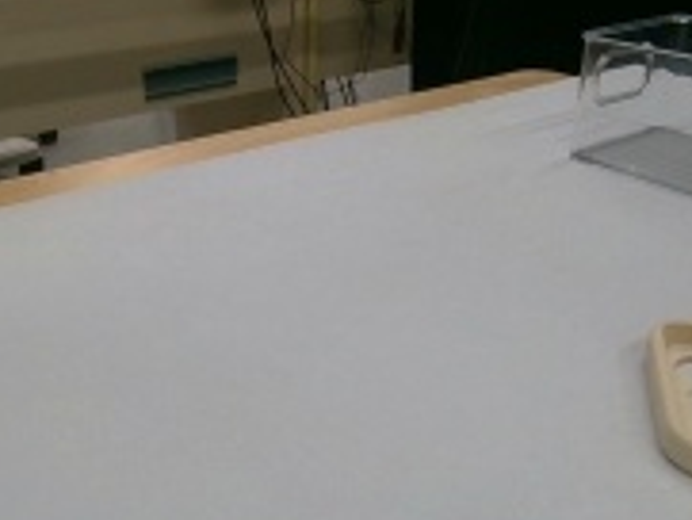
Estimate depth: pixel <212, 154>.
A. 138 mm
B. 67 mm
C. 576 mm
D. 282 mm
C
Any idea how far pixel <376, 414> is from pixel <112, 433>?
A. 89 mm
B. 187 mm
A
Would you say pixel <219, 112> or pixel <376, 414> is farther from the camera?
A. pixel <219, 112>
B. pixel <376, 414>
A
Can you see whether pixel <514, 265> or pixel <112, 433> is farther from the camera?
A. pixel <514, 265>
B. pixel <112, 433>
A
